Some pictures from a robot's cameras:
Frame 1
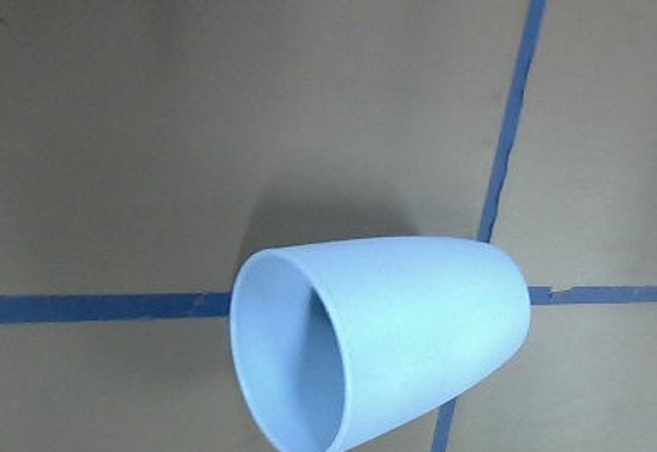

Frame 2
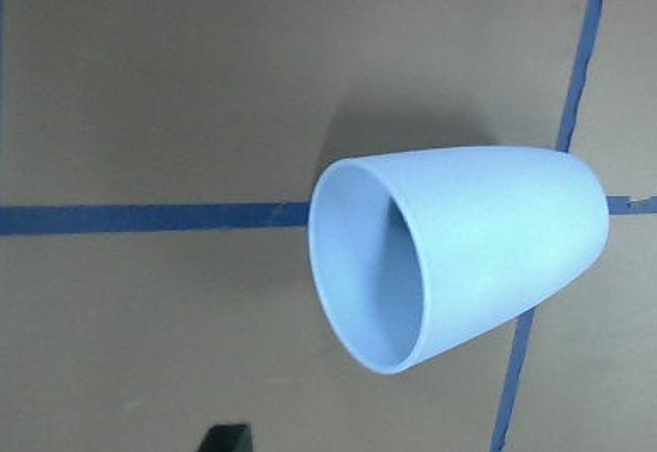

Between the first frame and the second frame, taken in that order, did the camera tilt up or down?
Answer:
down
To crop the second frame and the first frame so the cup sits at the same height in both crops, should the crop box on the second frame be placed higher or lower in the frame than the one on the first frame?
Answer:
higher
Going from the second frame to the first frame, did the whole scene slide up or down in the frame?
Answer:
down
